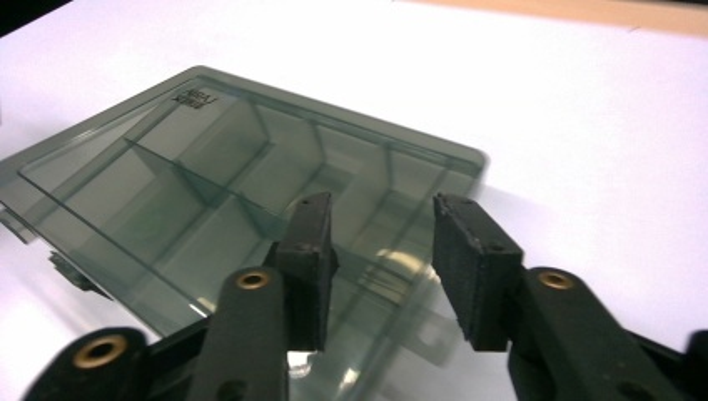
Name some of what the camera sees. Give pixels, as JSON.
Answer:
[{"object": "box", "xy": [224, 182]}]

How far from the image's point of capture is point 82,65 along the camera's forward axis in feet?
1.187

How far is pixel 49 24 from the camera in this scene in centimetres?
42.9

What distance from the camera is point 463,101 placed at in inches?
10.05

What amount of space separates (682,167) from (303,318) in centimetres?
23.4

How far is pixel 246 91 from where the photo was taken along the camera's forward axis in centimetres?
23.0

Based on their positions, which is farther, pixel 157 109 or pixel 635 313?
pixel 157 109

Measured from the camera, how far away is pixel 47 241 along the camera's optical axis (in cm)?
17.5

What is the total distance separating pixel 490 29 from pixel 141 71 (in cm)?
31.9

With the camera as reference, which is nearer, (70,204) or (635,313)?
(635,313)

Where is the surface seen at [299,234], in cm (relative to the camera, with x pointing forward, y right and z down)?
(7.9, -1.2, 0.8)

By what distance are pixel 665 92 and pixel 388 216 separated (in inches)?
7.88

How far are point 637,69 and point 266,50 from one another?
292 millimetres

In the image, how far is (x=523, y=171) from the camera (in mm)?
213

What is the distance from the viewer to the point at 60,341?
7.40 inches

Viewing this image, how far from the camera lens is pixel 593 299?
64 mm

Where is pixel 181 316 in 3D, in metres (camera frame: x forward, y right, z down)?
(0.148, -0.070, 0.048)

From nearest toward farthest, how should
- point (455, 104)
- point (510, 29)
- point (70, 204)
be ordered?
1. point (70, 204)
2. point (455, 104)
3. point (510, 29)
